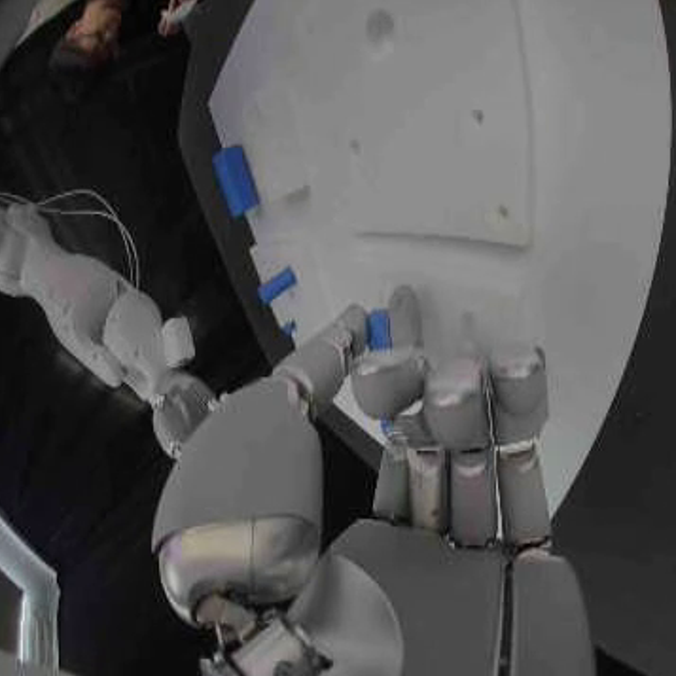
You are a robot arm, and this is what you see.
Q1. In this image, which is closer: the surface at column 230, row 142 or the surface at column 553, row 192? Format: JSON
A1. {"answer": "surface at column 553, row 192"}

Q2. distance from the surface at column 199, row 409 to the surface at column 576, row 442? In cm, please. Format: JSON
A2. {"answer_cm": 40.9}

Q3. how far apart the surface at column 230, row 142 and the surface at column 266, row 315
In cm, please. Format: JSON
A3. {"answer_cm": 27.2}

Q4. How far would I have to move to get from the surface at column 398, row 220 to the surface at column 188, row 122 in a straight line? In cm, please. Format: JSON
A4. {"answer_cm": 49.5}

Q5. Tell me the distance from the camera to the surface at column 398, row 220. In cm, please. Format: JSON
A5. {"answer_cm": 13.0}

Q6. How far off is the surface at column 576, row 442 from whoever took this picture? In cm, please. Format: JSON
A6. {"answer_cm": 9.6}

